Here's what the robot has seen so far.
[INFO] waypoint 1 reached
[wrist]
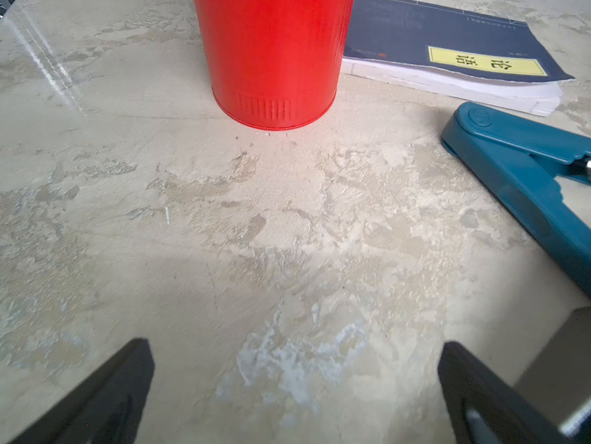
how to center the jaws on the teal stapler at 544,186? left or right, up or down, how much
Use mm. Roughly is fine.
152 mm to the right; 4 mm up

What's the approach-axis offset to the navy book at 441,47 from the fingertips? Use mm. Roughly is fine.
roughly 221 mm

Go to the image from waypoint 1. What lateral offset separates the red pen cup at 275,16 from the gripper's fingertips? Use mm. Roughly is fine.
13 mm to the left

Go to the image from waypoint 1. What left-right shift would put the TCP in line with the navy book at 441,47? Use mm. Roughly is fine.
124 mm to the right

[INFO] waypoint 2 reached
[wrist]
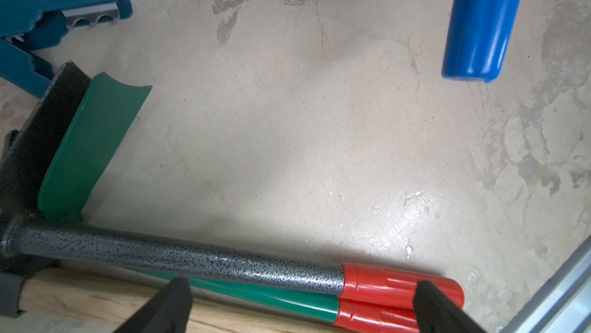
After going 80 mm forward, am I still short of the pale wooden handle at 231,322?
no

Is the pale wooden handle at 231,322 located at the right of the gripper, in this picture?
no

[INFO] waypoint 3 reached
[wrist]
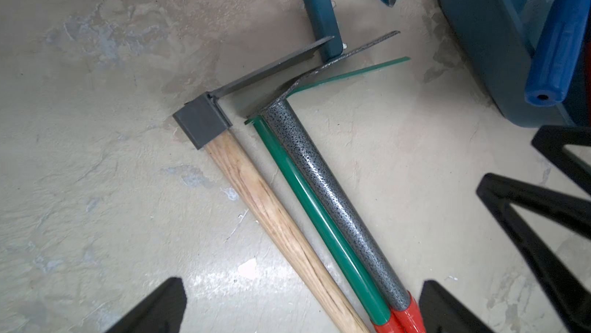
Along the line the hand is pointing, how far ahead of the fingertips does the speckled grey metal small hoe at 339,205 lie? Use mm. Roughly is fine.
roughly 98 mm

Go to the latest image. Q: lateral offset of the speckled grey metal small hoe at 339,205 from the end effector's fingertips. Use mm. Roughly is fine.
27 mm to the right

